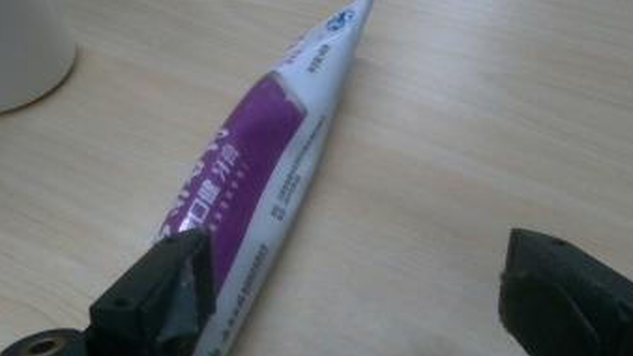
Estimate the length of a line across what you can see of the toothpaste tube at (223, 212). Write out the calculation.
Physical size ≈ 3.5 cm
Endpoints: (181, 192), (282, 242)
Size in the image = √((282 - 181)² + (242 - 192)²) = 113 px
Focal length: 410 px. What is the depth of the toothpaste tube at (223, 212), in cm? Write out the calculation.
Depth = focal length × physical size / size in the image = 410 × 3.5 / 113 = 12.7 cm
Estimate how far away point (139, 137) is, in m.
0.17
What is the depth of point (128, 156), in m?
0.17
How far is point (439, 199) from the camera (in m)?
0.16
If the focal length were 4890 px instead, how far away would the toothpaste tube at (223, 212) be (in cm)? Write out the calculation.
Depth = focal length × physical size / size in the image = 4890 × 3.5 / 113 = 151.5 cm
